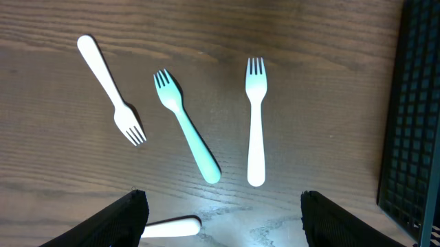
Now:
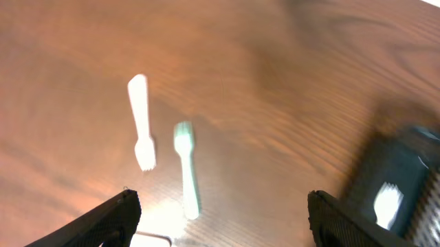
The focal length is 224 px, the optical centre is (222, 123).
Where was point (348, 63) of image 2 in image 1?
out of view
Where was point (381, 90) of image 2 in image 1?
out of view
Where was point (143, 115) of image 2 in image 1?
[109, 82]
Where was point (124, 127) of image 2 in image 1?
[92, 105]
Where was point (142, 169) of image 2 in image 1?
[135, 145]
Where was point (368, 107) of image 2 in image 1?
out of view
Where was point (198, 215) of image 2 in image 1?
[220, 177]
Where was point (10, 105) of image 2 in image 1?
out of view
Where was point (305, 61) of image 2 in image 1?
out of view
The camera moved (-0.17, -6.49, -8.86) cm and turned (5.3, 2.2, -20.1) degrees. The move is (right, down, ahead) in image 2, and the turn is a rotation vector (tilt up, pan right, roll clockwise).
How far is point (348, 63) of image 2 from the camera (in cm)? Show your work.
Same point in image 1: out of view, so can't triangulate
Depth ~ 38.4 cm
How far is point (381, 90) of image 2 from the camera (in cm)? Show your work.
Same point in image 1: out of view, so can't triangulate
Depth ~ 37.9 cm
